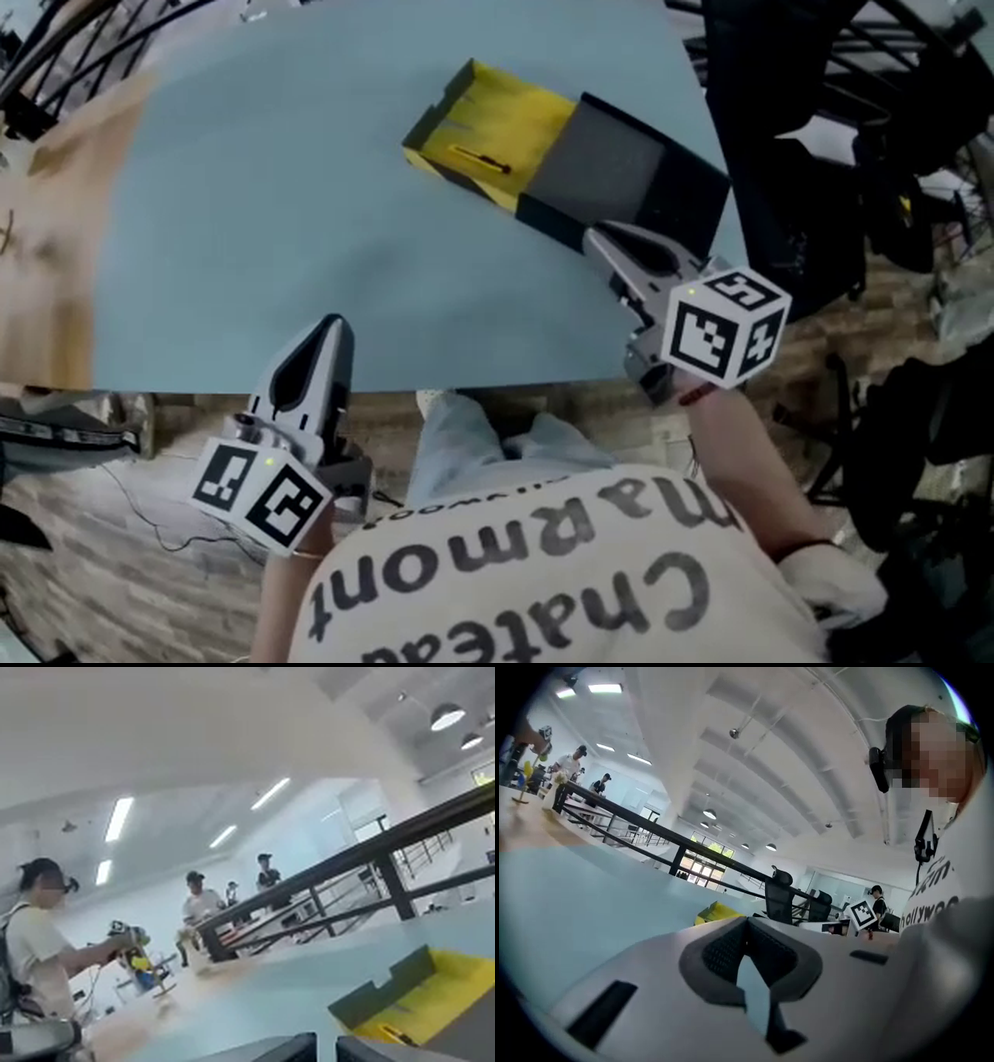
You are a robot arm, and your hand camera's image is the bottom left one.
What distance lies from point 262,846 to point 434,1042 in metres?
5.63

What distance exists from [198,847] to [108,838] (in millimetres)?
1969

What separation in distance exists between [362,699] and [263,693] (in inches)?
84.41

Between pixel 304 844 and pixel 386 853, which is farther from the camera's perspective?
pixel 304 844

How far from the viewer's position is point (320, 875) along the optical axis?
1083 mm

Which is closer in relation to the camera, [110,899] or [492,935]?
[492,935]

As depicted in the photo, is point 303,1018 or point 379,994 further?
point 303,1018

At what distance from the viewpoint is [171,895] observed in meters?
5.87

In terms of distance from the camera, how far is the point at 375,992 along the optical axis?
35.0cm

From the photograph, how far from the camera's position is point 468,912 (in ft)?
1.68

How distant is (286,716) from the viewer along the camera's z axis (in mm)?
3589

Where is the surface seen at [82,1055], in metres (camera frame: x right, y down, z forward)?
(-0.666, 0.680, 0.902)

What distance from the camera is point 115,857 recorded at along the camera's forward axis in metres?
5.51

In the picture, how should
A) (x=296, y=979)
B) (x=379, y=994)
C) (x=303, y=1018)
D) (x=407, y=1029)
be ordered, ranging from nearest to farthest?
1. (x=407, y=1029)
2. (x=379, y=994)
3. (x=303, y=1018)
4. (x=296, y=979)

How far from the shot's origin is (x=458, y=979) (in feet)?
0.98

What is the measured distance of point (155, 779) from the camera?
2332 millimetres

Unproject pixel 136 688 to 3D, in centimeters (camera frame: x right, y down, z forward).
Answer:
(-107.0, -159.4, 244.3)

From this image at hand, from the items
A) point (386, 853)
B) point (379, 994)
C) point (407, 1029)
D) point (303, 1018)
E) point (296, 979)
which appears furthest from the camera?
point (386, 853)

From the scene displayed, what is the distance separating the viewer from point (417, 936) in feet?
1.78

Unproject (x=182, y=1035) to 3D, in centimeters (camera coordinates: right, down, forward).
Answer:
(-20.3, 46.7, 72.3)

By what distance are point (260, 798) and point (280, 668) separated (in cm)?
248.3

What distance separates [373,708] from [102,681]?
4534mm

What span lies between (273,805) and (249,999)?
5.27 metres
